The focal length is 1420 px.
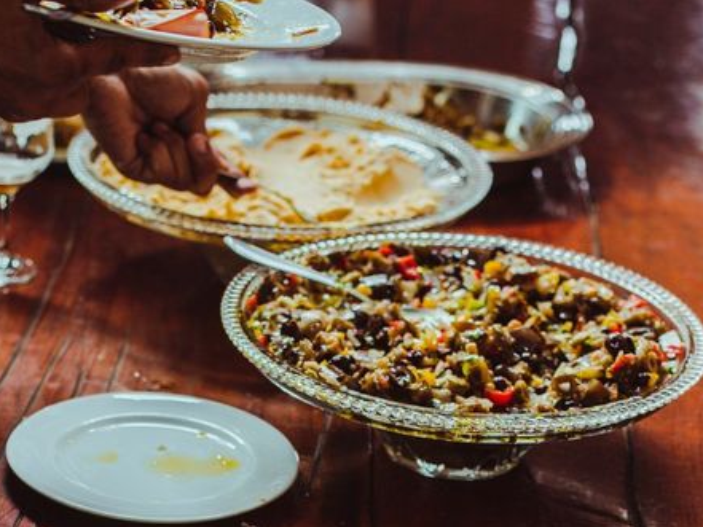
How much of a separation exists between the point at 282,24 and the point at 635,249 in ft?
2.76

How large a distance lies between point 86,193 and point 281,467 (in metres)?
0.86

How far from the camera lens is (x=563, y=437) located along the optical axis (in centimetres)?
126

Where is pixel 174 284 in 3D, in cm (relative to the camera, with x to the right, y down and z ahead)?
(-23, 3, 183)

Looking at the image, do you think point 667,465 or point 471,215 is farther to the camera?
point 471,215

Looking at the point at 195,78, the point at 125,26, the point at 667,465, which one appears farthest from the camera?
the point at 195,78

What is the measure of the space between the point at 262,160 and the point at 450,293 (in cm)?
54

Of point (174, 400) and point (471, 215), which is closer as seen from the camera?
point (174, 400)

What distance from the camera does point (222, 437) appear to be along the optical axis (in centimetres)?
139

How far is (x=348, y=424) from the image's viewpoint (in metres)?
1.49

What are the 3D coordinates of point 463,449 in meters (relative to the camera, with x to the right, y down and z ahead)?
(0.10, 0.17, 1.33)

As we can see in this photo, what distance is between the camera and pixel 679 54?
3022mm

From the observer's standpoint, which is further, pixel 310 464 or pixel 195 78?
pixel 195 78

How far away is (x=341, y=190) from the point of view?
6.21ft

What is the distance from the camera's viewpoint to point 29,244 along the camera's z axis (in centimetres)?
190

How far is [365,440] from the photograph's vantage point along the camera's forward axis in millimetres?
1461

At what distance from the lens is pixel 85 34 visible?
4.40 ft

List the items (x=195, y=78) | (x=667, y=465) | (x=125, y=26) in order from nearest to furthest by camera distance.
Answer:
(x=125, y=26), (x=667, y=465), (x=195, y=78)

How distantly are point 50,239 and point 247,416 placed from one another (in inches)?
24.3

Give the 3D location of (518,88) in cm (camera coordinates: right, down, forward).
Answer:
(28, -30, 241)

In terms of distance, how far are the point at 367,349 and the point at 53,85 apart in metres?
0.40

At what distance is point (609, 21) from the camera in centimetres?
323

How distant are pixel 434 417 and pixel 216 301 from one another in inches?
24.5
